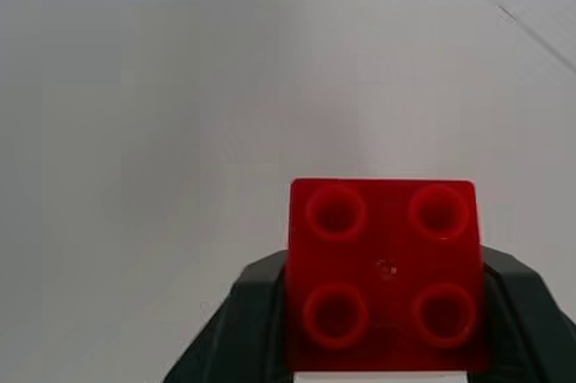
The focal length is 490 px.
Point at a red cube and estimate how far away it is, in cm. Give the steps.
Location: (384, 277)
Edges: (285, 274), (482, 274)
Size in pixels = 482 - 285 = 197 px
True size: about 3.1 cm
Depth = focal length * true size / size in pixels = 490 * 3.1 / 197 = 7.7 cm
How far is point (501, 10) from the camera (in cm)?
24.8
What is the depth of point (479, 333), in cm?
7.6
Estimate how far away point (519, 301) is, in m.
0.070
